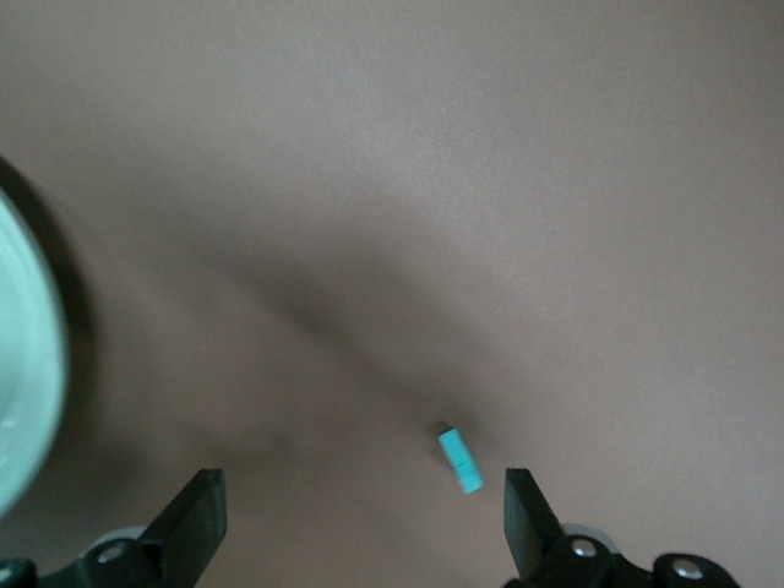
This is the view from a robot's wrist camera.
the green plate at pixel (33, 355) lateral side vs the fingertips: Left
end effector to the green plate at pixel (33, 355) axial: 23 mm
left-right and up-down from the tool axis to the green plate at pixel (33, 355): 131 mm to the left / 38 mm up
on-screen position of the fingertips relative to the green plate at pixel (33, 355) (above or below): Below
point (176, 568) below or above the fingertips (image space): Below
